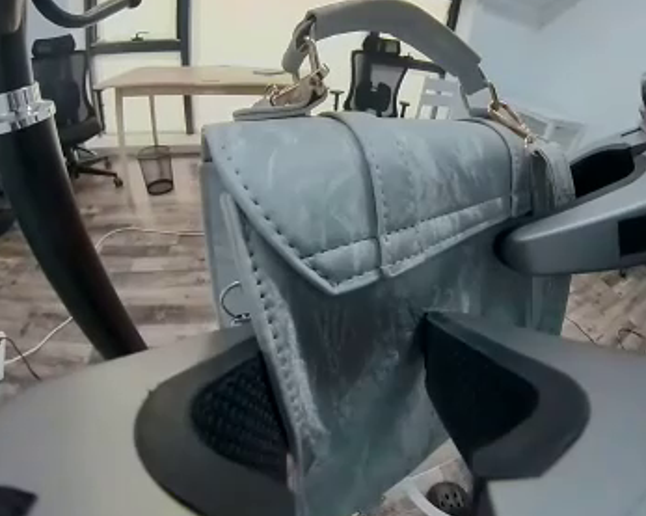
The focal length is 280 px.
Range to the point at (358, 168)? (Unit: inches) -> 3.0in
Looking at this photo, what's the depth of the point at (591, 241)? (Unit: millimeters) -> 83mm
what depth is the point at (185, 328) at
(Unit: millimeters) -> 1148mm
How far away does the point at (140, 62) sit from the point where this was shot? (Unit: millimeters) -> 1906mm
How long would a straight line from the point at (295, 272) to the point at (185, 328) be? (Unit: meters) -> 1.244m
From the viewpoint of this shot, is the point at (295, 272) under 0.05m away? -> no
